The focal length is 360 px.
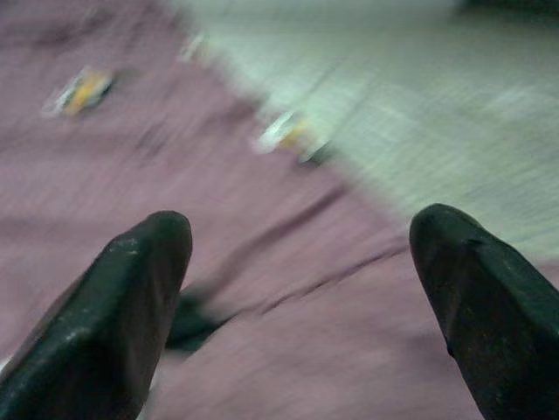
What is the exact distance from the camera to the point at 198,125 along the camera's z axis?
0.40m

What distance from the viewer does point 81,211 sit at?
0.27 metres

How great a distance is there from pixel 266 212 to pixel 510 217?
8.51 inches

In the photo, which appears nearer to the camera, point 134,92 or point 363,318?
point 363,318

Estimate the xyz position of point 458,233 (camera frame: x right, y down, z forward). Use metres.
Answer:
(0.040, 0.005, 0.079)

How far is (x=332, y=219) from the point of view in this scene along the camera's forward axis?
0.816 feet

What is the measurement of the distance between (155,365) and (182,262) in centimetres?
2.8

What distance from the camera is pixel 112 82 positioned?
54.4cm

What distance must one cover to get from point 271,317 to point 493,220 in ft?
0.75

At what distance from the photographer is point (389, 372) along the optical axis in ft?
0.51

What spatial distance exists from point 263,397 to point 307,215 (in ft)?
0.43

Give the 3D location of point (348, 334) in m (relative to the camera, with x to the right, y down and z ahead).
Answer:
(0.032, 0.060, 0.172)

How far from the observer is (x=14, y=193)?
11.55 inches

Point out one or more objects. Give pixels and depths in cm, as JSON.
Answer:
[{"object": "quilt", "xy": [263, 351], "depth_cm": 16.8}]

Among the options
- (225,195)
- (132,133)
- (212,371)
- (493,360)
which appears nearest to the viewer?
(493,360)

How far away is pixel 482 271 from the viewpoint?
0.07 metres

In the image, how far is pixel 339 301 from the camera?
0.618 ft

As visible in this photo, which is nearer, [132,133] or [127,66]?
[132,133]
